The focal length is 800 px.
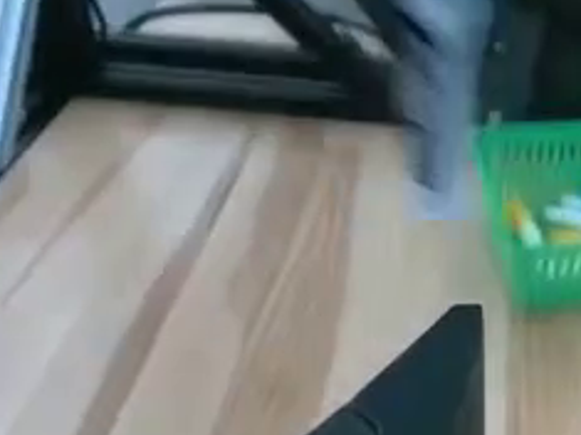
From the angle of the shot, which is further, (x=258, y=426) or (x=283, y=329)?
(x=283, y=329)

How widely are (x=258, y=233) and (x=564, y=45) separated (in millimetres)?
234

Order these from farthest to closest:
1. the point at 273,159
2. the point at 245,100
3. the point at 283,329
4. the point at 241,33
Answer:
the point at 241,33
the point at 245,100
the point at 273,159
the point at 283,329

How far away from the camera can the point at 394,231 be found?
0.484 metres

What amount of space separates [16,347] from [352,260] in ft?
0.569

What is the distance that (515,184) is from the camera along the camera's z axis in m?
0.482

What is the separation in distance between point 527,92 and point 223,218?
0.222 m

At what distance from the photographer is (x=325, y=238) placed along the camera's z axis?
48.5 centimetres

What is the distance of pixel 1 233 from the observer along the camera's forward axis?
19.91 inches

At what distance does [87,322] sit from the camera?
44.4cm

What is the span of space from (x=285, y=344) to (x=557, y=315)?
145mm

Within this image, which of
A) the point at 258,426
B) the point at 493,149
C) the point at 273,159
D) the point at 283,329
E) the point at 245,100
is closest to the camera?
the point at 258,426

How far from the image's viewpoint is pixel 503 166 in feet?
1.567

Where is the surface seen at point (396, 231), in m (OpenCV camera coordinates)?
(0.065, 0.008, 0.484)

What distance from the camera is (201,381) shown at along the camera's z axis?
406 millimetres

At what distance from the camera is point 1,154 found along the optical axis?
0.552 meters

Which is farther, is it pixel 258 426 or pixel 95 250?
pixel 95 250

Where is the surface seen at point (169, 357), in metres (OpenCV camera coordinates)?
(-0.056, 0.068, 0.421)

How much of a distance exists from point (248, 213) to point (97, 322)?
11.0 cm

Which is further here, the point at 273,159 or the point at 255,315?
the point at 273,159

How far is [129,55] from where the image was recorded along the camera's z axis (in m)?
0.639

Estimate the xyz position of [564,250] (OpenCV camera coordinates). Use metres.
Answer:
(0.138, 0.017, 0.389)

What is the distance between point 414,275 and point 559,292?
0.278 ft
